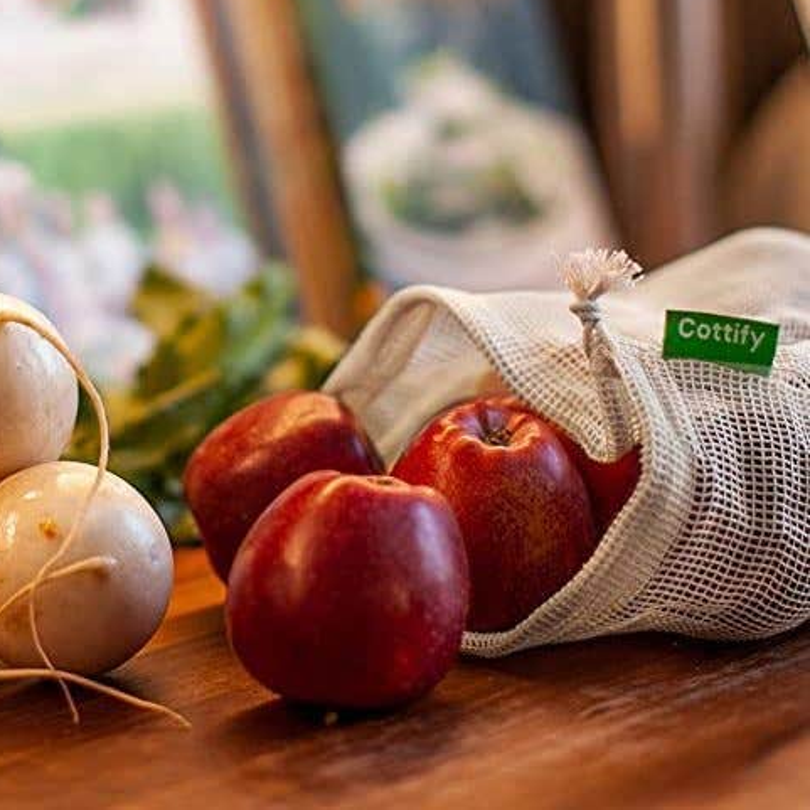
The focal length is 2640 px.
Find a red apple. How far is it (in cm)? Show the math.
Location: (349, 591)
Opposite edges: (245, 666), (455, 519)
Span in pixels = √((455 - 245)² + (666 - 519)²) = 256 px
Physical span ≈ 7.6 cm
Distance = focal length × physical span / span in pixels = 2640 × 7.6 / 256 = 78.4 cm
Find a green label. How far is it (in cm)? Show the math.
Location: (721, 341)
Opposite edges: (664, 330), (777, 347)
Span in pixels = √((777 - 664)² + (347 - 330)²) = 114 px
Physical span ≈ 3.6 cm
Distance = focal length × physical span / span in pixels = 2640 × 3.6 / 114 = 83.4 cm
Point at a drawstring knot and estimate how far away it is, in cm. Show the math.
Location: (595, 282)
Opposite edges: (585, 352), (610, 250)
Span in pixels = √((610 - 585)² + (352 - 250)²) = 105 px
Physical span ≈ 3.3 cm
Distance = focal length × physical span / span in pixels = 2640 × 3.3 / 105 = 83.0 cm
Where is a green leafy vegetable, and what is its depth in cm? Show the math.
Location: (202, 379)
Opposite edges: (115, 470), (290, 278)
Span in pixels = √((290 - 115)² + (470 - 278)²) = 260 px
Physical span ≈ 11.5 cm
Distance = focal length × physical span / span in pixels = 2640 × 11.5 / 260 = 116.8 cm
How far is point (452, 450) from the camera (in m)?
0.85
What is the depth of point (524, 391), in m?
0.86
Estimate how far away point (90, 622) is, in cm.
82.6
